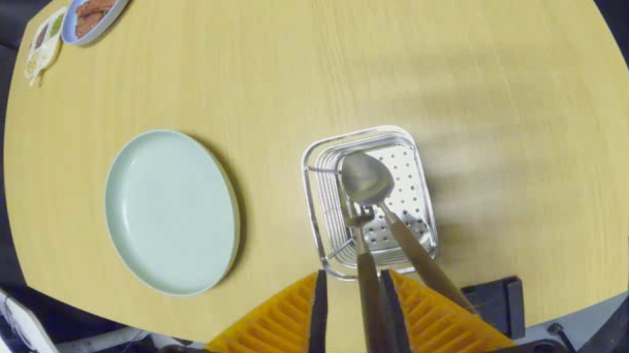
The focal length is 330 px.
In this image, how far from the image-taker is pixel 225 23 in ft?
1.161

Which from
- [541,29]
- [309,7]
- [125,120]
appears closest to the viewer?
[541,29]

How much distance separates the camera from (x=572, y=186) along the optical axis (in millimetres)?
245

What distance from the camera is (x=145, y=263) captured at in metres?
0.358

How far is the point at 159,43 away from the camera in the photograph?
382mm

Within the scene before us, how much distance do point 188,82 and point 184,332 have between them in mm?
361

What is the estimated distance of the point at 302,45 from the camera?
32.5cm

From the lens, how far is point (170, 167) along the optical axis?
356 mm

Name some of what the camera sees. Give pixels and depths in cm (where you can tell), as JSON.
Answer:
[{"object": "wooden table", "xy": [355, 32], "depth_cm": 30.9}, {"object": "spoon", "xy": [367, 177], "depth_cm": 26.2}, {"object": "fork", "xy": [359, 230]}, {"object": "wire cutlery holder", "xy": [317, 186]}, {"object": "pale green plate", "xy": [171, 212], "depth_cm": 35.6}, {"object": "small tray", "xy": [43, 44]}]

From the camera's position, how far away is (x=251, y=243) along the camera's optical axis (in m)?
0.335

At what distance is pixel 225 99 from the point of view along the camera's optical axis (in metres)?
0.348

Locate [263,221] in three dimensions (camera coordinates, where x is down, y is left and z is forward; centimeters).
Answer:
(5.3, 5.1, 33.1)

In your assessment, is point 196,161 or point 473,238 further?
point 196,161

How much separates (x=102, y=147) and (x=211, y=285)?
0.269 m

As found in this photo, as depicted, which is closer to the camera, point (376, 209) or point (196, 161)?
point (376, 209)

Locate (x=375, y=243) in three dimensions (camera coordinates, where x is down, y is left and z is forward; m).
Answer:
(0.069, -0.052, 0.289)

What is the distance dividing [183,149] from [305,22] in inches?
8.17

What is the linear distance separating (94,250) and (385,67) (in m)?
0.490
